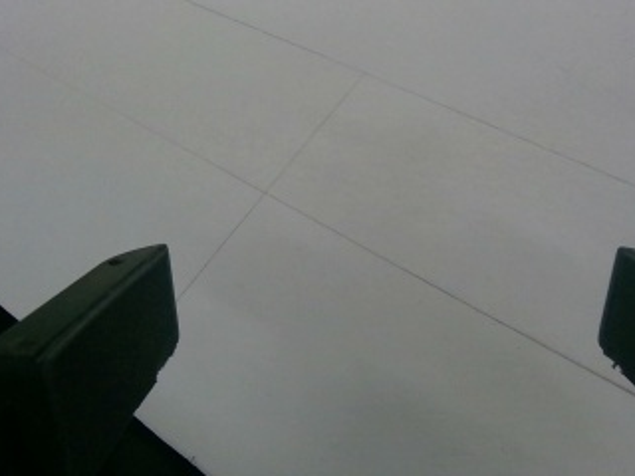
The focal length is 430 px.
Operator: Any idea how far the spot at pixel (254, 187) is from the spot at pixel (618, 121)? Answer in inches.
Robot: 7 inches.
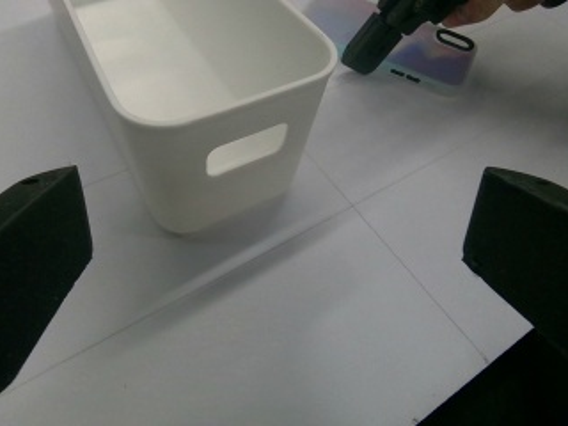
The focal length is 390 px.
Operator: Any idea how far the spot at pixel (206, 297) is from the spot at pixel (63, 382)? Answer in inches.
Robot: 3 inches.
